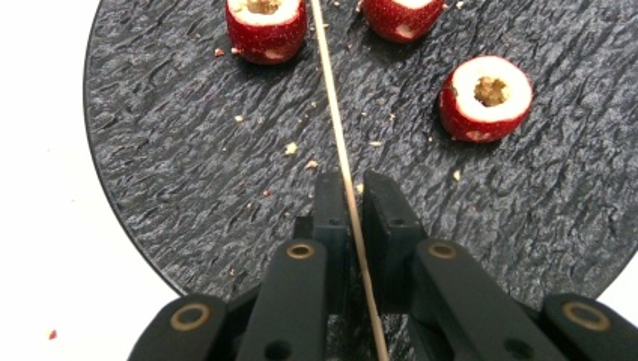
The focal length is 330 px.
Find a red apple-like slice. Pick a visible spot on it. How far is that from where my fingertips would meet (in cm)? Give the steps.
Where the fingertips would meet: at (347, 202), depth ≈ 11.4 cm
Red apple-like slice: at (486, 92), depth ≈ 11.2 cm
Ahead = object depth - fingertip depth = 11.2 - 11.4 = -0.2 cm
Right of the fingertips ≈ 4.8 cm
Down from the fingertips ≈ -3.8 cm
Distance = √(ahead² + right² + down²) = √((-0.2)² + 4.8² + (-3.8)²) = 6.1 cm
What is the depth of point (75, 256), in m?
0.12
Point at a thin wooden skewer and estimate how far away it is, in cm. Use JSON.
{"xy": [378, 327], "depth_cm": 9.2}
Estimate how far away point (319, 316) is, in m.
0.05
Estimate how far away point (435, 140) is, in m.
0.12
